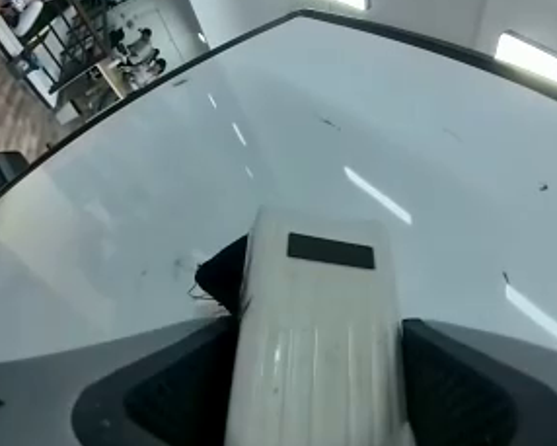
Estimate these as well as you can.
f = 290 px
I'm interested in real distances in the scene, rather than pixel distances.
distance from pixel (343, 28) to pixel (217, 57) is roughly 16 cm
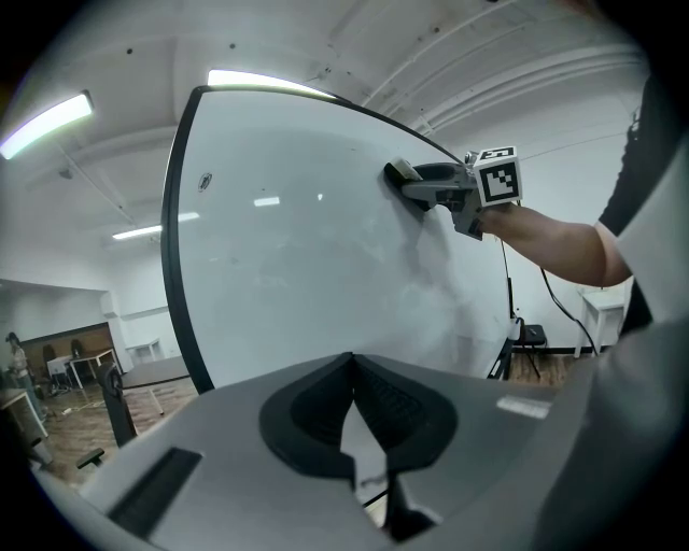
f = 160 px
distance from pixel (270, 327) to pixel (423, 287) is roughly 26 cm
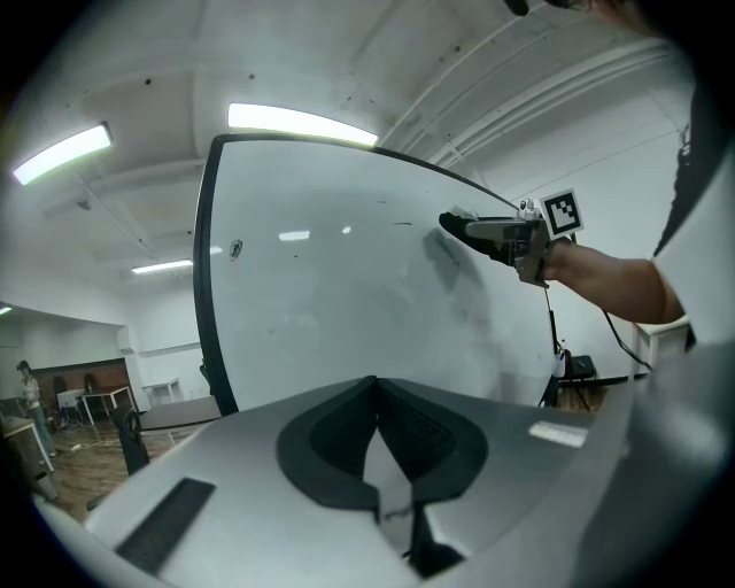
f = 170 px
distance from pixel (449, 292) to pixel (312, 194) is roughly 28 cm
